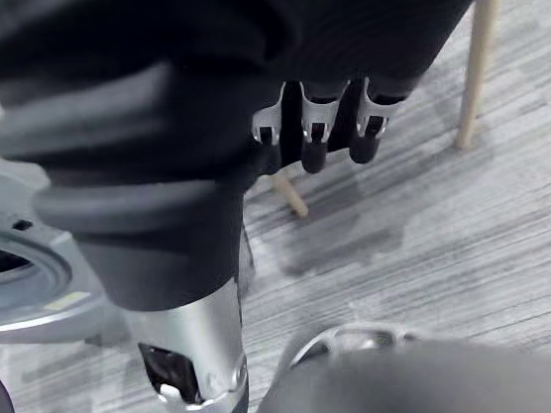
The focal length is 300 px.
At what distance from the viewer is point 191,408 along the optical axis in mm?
65

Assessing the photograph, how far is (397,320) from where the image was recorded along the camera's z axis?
1.785 feet

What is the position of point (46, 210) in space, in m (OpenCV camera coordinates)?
(-0.039, 0.001, 0.051)

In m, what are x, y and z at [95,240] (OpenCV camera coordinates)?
(-0.031, 0.006, 0.050)

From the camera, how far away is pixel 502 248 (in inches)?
20.75

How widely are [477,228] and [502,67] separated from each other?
34.6cm

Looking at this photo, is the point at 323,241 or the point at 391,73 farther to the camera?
the point at 323,241

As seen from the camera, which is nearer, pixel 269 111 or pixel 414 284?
pixel 269 111

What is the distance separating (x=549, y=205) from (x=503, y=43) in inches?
14.20

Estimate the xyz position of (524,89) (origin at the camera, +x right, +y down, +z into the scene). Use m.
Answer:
(0.490, -0.229, 0.600)

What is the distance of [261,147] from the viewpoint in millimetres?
63

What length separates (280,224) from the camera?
26.90 inches

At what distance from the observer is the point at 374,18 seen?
0.05m

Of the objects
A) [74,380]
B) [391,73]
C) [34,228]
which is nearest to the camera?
[391,73]

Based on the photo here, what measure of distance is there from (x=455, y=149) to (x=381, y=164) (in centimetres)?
14.1

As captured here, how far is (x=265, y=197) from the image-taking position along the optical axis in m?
0.72

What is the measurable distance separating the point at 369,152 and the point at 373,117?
0.086 feet

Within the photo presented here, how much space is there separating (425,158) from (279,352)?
0.49 metres

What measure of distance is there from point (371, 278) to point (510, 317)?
0.747ft

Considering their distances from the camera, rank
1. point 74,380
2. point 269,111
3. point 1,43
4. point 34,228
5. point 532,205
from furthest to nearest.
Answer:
point 74,380, point 532,205, point 34,228, point 269,111, point 1,43

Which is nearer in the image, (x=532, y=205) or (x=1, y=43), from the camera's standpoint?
(x=1, y=43)

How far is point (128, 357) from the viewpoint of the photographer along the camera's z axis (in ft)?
2.26

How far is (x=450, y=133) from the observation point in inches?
24.46
